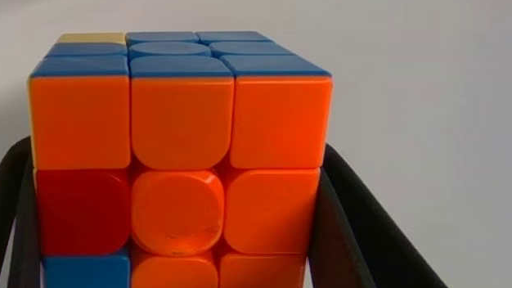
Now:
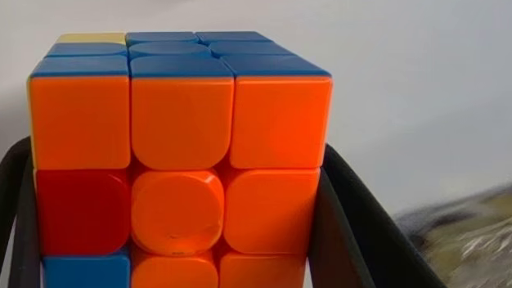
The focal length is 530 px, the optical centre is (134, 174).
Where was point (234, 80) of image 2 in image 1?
moved
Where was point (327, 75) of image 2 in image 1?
moved
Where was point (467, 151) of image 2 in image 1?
out of view
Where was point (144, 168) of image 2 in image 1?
moved
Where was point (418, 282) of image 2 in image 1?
on the gripper
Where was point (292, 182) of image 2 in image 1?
moved
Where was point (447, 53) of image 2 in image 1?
out of view
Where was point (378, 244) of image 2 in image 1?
on the gripper
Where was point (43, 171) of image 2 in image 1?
on the gripper
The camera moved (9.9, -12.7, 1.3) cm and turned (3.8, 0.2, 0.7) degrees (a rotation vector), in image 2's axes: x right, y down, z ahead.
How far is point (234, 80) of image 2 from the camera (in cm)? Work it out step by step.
Same point in image 1: it moved, so can't triangulate
Depth by eye ≈ 10.3 cm
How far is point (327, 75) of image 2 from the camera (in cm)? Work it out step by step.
Same point in image 1: it moved, so can't triangulate
Depth by eye ≈ 10.4 cm
